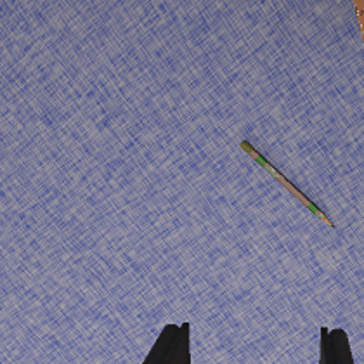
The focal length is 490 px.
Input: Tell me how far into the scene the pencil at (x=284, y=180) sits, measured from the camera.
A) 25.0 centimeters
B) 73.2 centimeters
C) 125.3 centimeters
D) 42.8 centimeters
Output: D
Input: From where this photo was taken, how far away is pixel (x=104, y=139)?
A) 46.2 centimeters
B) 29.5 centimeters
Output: A
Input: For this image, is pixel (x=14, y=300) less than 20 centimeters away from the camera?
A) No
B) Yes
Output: A
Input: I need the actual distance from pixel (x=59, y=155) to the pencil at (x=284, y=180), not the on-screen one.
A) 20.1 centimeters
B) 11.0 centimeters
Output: A
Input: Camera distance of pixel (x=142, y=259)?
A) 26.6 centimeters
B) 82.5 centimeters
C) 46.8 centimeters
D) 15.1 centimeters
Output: C
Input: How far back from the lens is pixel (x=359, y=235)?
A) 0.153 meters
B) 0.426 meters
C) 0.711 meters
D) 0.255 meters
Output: B
